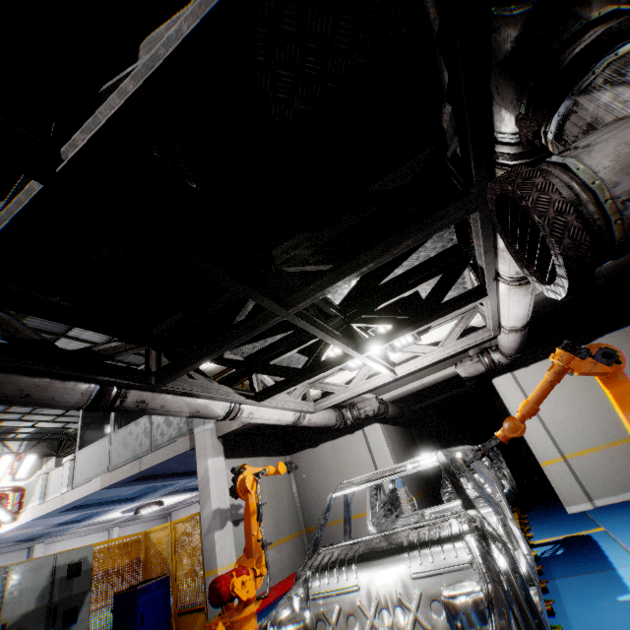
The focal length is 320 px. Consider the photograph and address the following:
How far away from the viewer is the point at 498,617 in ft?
5.25

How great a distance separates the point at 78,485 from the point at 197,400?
9.73m

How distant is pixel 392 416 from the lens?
9.50 m

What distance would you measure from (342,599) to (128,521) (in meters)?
24.2

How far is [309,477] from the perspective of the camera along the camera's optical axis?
10.4 meters

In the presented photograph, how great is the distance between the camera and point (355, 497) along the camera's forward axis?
9.48 meters

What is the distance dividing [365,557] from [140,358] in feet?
47.1

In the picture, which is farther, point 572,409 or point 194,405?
point 572,409

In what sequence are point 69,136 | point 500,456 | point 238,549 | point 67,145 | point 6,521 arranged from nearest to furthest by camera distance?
point 67,145 → point 69,136 → point 238,549 → point 500,456 → point 6,521

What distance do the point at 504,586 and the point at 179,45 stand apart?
11.5ft

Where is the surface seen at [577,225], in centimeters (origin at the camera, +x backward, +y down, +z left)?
(-108, -31, -90)

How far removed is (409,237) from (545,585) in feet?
16.0

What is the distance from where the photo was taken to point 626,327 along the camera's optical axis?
771cm

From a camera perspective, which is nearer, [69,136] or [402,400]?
[69,136]

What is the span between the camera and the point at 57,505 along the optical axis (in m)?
10.6

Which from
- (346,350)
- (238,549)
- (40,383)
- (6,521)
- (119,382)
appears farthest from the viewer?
(6,521)

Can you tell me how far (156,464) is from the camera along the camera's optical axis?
9000mm

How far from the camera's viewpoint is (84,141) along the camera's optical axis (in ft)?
4.79

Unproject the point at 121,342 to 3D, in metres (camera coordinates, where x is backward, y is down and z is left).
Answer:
(-3.73, 0.32, 2.29)

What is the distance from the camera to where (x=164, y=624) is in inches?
268

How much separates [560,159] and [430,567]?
2718 millimetres

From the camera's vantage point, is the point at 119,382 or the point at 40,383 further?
the point at 119,382

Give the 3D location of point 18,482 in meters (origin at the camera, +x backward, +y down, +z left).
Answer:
(-17.14, 9.13, 16.15)
